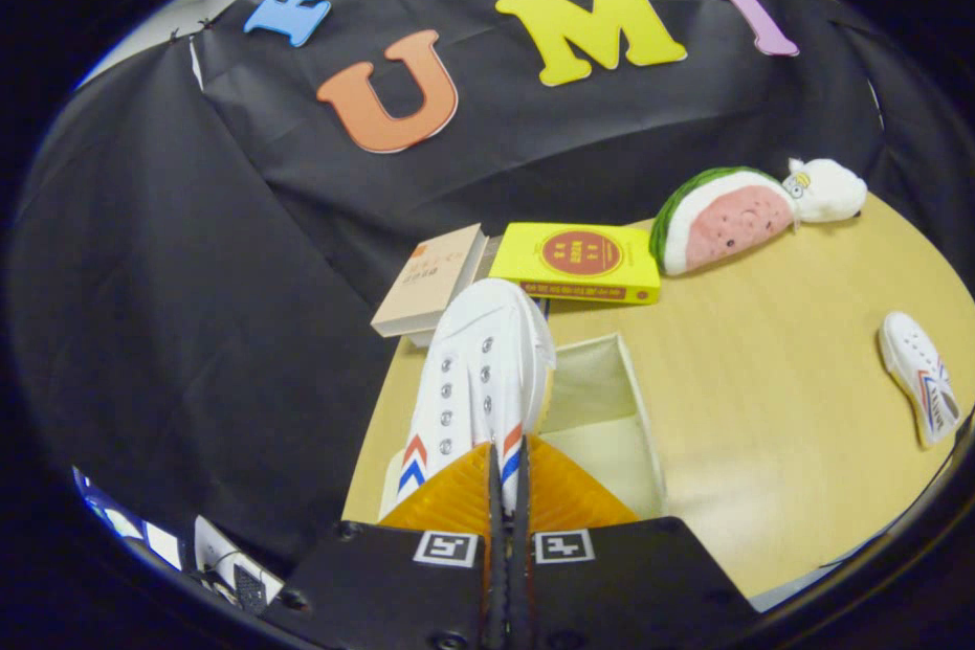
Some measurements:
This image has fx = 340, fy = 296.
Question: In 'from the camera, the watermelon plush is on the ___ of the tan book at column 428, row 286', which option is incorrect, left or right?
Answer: Left.

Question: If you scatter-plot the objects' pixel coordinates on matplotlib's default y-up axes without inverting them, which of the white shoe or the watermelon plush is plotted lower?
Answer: The watermelon plush.

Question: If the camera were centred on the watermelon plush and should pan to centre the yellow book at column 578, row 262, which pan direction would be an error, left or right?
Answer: Right.

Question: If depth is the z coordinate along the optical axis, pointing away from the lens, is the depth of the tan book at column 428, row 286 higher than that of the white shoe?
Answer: Yes.

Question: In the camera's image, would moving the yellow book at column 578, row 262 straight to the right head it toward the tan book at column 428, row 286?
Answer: No.

